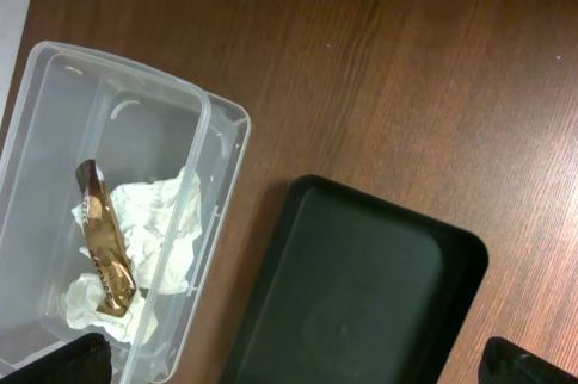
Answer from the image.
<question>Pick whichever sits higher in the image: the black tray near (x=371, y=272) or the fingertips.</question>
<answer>the black tray near (x=371, y=272)</answer>
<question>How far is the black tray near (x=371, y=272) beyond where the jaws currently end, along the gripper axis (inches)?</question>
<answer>10.0</answer>
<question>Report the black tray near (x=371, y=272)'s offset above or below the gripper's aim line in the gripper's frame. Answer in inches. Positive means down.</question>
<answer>5.6</answer>
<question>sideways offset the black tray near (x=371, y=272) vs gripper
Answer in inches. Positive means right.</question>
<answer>3.0</answer>
